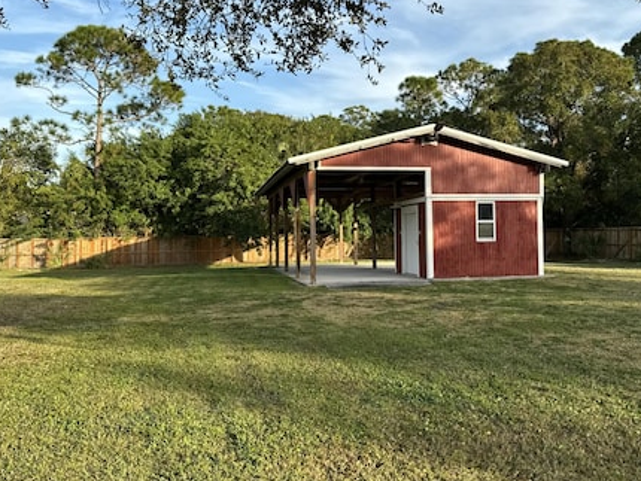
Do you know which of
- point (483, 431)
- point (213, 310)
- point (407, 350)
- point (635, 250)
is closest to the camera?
point (483, 431)

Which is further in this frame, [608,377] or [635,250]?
[635,250]

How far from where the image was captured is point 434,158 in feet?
58.9

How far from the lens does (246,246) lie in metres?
33.4

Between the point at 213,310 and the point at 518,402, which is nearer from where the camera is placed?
the point at 518,402

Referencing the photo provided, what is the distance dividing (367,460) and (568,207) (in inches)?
1176

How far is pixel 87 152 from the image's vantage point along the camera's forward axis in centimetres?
3437

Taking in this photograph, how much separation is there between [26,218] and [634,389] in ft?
104

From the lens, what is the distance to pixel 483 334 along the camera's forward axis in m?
8.59

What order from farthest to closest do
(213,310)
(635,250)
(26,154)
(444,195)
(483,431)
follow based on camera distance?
(26,154)
(635,250)
(444,195)
(213,310)
(483,431)

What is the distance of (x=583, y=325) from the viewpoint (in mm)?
9091

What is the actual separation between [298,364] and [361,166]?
1112cm

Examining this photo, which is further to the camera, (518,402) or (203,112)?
(203,112)

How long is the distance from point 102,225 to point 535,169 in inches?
830

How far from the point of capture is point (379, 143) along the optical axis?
1757 centimetres

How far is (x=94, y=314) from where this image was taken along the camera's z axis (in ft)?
38.1

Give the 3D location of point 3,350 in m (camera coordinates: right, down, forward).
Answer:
(-3.64, 1.26, 8.17)

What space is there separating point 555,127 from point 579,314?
24.2 meters

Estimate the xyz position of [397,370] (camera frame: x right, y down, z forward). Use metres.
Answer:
(0.75, 1.25, 6.56)

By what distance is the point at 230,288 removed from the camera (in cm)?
1681

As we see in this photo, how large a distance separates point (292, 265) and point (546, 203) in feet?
41.7

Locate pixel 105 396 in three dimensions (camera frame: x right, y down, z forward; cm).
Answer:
(-175, 127, 574)

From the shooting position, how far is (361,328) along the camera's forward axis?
371 inches
